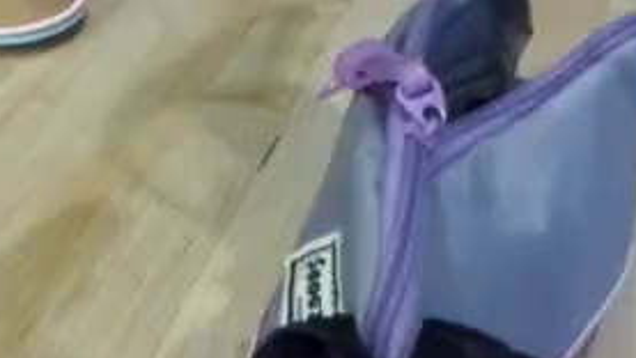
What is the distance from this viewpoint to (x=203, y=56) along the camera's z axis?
0.461 metres

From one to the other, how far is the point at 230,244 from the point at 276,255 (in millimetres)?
20

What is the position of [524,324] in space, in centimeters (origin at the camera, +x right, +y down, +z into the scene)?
(5.4, 3.9, 23.1)

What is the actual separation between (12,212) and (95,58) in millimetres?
131

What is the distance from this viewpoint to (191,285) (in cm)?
32.4

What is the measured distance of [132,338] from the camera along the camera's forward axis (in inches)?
11.84

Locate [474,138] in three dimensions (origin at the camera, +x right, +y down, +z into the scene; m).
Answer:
(0.040, -0.010, 0.231)

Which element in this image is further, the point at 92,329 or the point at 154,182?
the point at 154,182

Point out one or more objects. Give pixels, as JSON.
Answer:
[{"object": "small label", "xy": [313, 281]}]

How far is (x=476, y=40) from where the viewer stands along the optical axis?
27.7 cm

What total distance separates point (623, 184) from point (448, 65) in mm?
60

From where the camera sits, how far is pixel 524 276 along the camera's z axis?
23.2cm

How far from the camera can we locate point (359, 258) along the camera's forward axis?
0.673ft

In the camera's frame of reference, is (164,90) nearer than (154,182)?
No

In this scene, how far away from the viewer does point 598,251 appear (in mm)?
247

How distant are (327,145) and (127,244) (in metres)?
0.110

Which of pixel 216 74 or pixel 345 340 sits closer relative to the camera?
pixel 345 340

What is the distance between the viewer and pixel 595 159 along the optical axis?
0.246 metres
